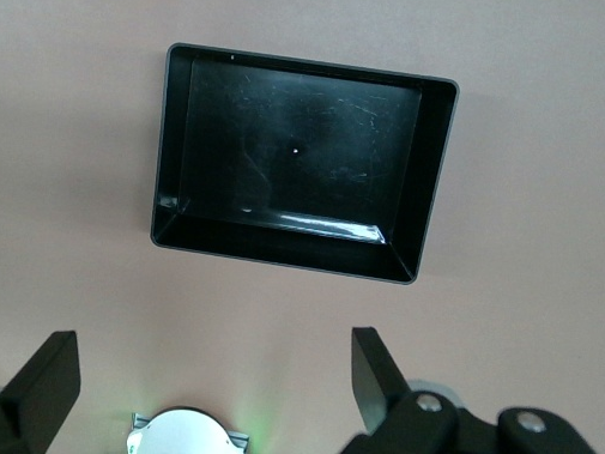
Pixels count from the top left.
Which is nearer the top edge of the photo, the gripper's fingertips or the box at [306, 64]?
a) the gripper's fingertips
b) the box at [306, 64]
b)
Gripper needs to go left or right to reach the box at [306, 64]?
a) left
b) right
b)
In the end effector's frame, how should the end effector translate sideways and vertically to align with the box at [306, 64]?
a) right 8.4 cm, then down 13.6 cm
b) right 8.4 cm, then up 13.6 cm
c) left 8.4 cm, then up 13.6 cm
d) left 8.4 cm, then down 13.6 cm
b)
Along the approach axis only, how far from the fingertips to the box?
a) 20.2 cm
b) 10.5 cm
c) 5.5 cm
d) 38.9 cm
d)
